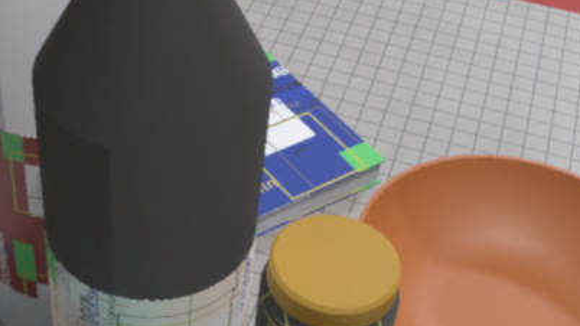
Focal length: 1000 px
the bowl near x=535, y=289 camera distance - 614 millimetres
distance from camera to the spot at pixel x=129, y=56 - 323 millimetres
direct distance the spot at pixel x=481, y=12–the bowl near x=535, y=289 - 301 millimetres
